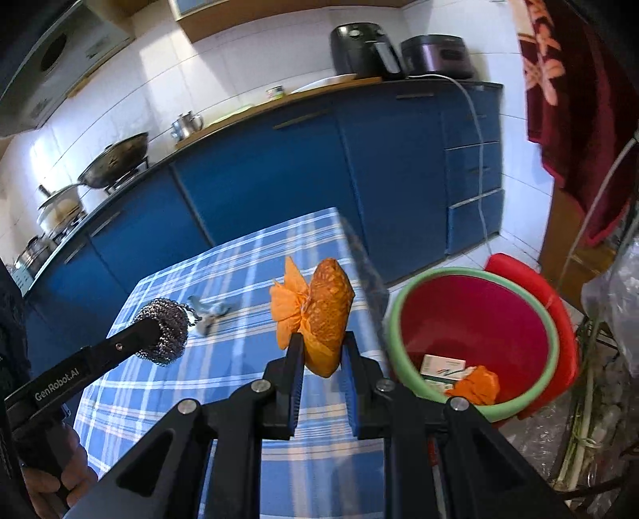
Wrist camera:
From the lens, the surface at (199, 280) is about 17 in away.
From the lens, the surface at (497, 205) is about 36 in away.
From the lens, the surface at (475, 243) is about 40 in away.
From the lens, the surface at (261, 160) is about 23 in away.
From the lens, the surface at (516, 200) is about 33 in away.
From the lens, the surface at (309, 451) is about 7 in away.
